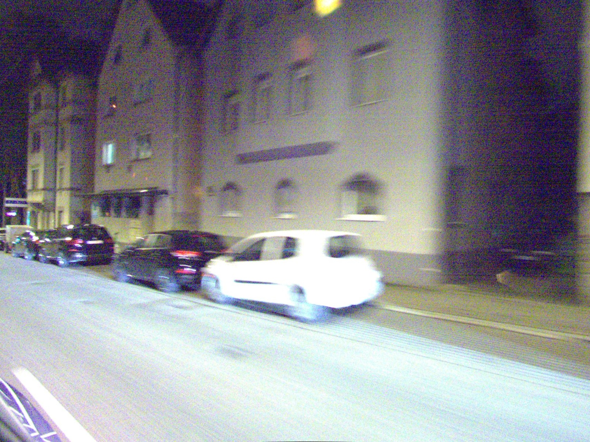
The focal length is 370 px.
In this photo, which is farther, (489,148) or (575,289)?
(489,148)

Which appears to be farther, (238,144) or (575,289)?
(238,144)

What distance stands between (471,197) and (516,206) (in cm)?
562

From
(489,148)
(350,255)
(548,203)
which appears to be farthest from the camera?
(548,203)

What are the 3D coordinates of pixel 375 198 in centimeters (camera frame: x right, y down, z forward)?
(223, -61, 1006)

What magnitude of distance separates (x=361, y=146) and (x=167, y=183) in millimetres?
10772

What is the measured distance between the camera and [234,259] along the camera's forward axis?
7.24m

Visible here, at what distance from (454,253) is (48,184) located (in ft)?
98.8

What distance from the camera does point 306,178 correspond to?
11061 mm

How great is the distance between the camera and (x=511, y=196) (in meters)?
13.9

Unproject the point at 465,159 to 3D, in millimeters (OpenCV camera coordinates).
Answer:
(4765, -1678, 10049)

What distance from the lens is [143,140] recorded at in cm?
1996

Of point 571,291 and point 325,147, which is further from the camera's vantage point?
point 325,147

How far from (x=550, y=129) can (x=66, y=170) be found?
32.4 meters

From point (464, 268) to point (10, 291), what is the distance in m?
11.5

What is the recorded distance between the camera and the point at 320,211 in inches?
420

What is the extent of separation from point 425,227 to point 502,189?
6.63 meters

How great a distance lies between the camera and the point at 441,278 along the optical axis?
8.92 m

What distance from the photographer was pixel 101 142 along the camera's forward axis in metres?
22.8

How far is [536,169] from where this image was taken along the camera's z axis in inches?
666

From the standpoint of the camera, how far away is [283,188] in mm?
12100

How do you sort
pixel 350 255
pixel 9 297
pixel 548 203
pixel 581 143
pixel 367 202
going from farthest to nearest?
pixel 581 143, pixel 548 203, pixel 367 202, pixel 9 297, pixel 350 255

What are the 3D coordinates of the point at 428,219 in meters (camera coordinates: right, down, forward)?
(3.11, -0.04, 8.43)
